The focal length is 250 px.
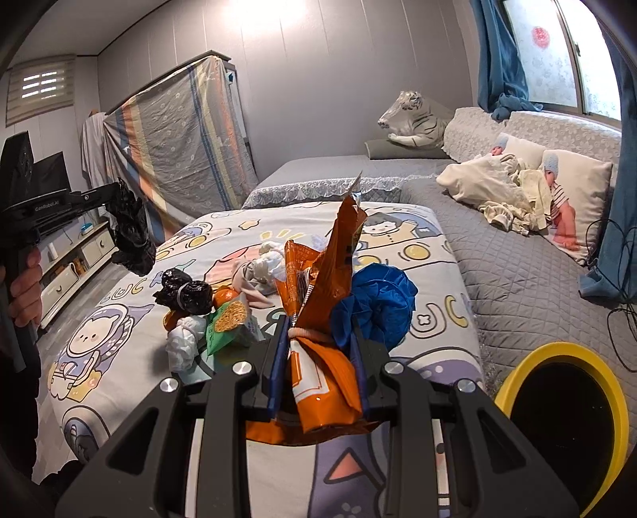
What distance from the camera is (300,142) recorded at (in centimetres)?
213.7

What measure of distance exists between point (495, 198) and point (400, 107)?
1.34m

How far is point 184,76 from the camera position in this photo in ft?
4.46

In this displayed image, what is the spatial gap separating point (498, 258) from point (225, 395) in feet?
2.27

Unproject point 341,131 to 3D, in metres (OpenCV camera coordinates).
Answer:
(0.212, -1.177, 2.043)

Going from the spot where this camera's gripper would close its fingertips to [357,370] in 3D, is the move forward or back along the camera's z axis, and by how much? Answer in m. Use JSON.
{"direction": "back", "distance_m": 0.047}

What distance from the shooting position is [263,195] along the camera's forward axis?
1.42 metres

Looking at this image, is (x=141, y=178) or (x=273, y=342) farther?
(x=141, y=178)

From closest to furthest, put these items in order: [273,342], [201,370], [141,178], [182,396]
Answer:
[182,396]
[273,342]
[201,370]
[141,178]

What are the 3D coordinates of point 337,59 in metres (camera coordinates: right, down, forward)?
(0.171, -1.799, 1.662)

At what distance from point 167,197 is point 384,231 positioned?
2.21m

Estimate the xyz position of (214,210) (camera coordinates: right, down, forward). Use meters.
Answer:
(-0.910, -0.428, 1.984)

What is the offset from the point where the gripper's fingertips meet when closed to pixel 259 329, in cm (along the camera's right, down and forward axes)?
(-7.2, 4.8, 15.0)

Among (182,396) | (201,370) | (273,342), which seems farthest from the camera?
(201,370)

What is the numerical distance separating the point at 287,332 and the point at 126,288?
0.52 m

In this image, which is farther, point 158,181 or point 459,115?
point 158,181

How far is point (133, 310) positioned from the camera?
35.0 centimetres

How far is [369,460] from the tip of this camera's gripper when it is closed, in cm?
12.4

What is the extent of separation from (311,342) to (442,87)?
2552 millimetres

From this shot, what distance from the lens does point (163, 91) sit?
141.1cm

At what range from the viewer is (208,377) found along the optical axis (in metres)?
0.23

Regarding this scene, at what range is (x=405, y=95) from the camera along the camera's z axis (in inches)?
61.06

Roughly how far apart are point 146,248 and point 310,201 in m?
1.24

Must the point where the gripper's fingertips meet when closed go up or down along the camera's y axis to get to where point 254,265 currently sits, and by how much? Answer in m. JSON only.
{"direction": "up", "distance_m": 0.027}

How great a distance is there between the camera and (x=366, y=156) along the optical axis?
2.04 meters

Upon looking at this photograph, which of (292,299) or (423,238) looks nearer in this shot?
(292,299)

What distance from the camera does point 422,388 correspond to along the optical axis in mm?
64
